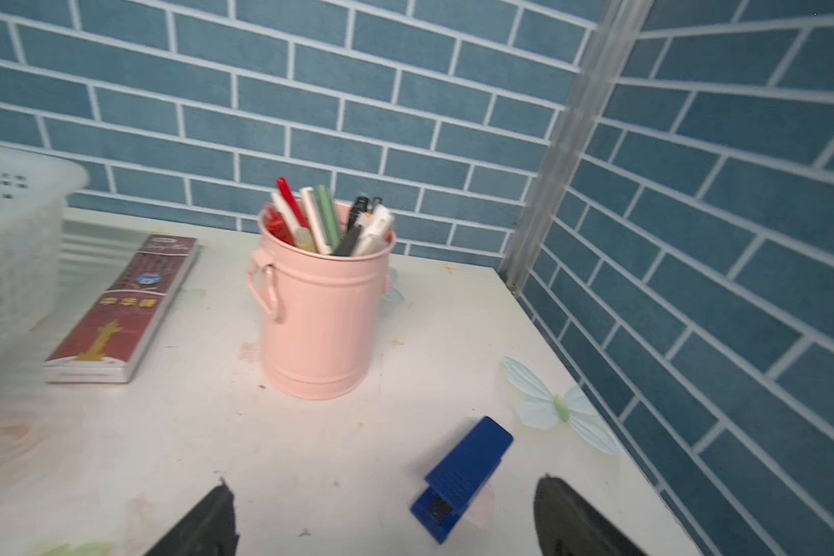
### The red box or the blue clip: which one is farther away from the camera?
the red box

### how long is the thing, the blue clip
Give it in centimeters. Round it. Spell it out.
eight centimetres

